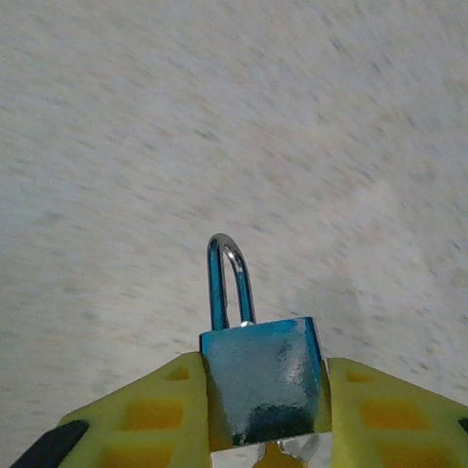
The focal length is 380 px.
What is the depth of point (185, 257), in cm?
19.6
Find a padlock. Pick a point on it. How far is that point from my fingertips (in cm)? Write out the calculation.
Where the fingertips would meet: pixel (272, 379), depth ≈ 9.3 cm
Padlock: pixel (263, 368), depth ≈ 8.8 cm
Ahead = object depth - fingertip depth = 8.8 - 9.3 = -0.5 cm
Right of the fingertips ≈ -0.2 cm
Down from the fingertips ≈ -0.5 cm
Total distance = √(ahead² + right² + down²) = √((-0.5)² + (-0.2)² + (-0.5)²) = 0.7 cm
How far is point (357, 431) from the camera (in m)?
0.06
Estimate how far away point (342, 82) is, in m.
0.20
